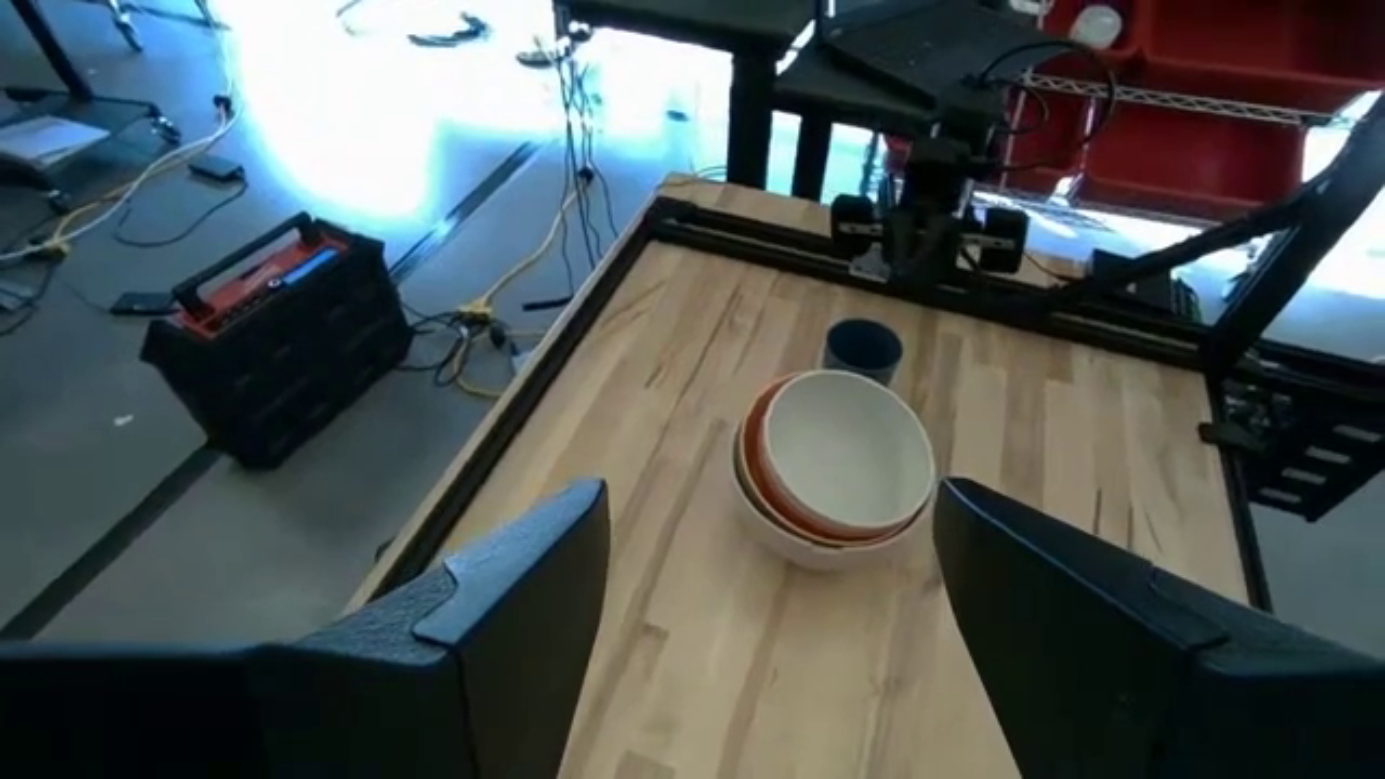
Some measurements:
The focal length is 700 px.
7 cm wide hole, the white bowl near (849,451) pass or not no
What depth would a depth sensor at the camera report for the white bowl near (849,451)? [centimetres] 62.8 cm
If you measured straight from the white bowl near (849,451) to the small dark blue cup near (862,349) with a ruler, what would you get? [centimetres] 15.4 cm
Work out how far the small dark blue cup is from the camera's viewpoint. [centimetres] 74.1 cm
